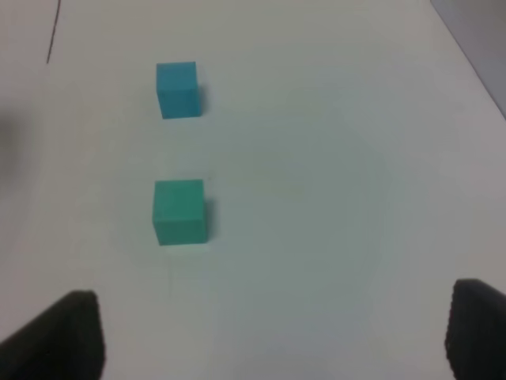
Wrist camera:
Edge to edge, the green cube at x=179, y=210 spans 4.3 cm.
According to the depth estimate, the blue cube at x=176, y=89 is 47.3 cm from the camera.
